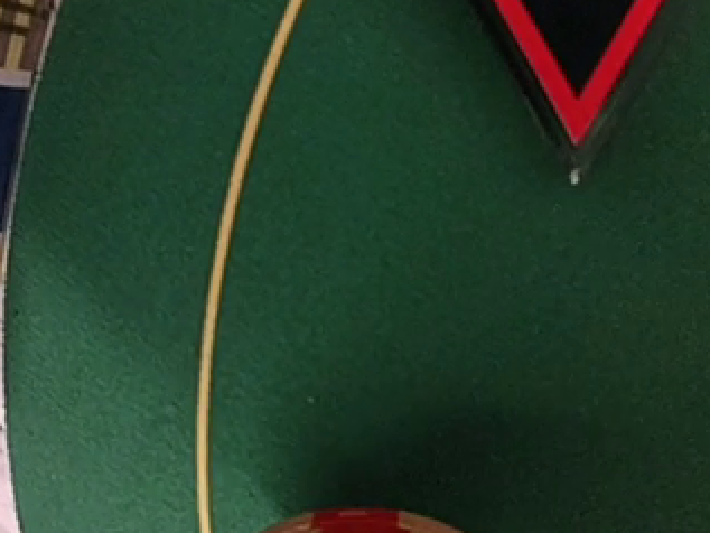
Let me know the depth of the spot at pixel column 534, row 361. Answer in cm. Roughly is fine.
Somewhere near 10 centimetres.
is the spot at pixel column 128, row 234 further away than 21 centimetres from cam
No.
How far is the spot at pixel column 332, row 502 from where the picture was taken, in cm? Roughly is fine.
Somewhere near 11 centimetres.
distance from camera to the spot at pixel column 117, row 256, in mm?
About 114 millimetres.
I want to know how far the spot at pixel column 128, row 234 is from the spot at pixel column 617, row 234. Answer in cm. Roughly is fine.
~7 centimetres
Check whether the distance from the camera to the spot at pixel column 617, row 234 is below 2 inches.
No.
